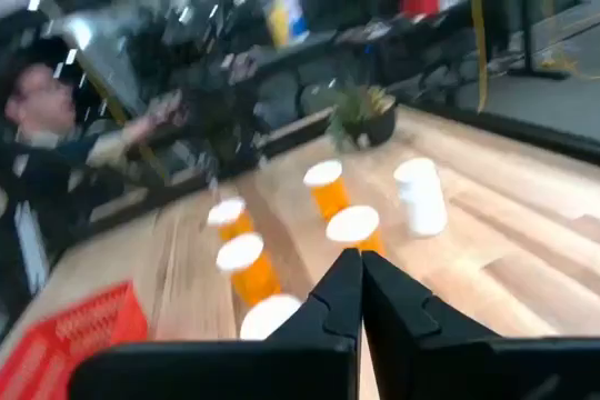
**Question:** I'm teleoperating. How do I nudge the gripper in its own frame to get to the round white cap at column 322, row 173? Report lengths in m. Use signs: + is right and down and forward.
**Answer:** -0.018, 0.065, 0.320

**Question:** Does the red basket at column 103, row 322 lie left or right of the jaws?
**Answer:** left

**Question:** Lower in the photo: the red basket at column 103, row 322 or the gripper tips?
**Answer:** the red basket at column 103, row 322

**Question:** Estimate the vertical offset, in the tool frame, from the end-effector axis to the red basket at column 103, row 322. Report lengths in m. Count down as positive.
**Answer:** 0.200

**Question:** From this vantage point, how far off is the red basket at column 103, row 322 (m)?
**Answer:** 0.382

